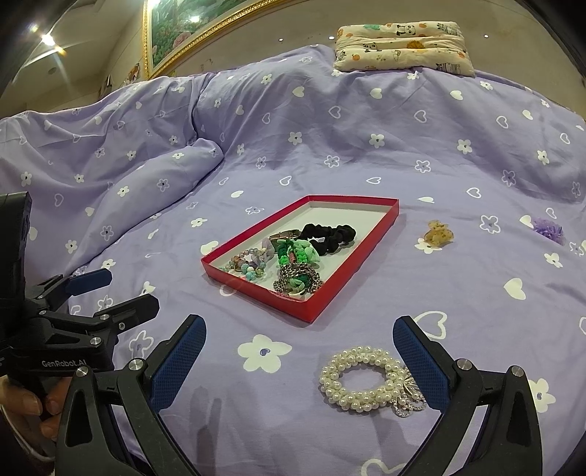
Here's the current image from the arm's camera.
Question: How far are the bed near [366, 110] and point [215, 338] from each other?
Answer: about 63.9 cm

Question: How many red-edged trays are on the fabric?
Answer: There is one red-edged tray on the fabric.

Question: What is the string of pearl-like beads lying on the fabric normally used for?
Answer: Wearing as jewellery

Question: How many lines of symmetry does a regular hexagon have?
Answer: A regular hexagon has six lines of symmetry.

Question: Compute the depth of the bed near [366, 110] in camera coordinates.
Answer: about 52.0 cm

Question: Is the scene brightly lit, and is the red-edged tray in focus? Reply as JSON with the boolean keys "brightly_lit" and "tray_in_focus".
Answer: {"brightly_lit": true, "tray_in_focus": true}

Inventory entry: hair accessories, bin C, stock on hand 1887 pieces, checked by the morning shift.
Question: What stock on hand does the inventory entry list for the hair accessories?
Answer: The entry lists 1887 pieces on hand.

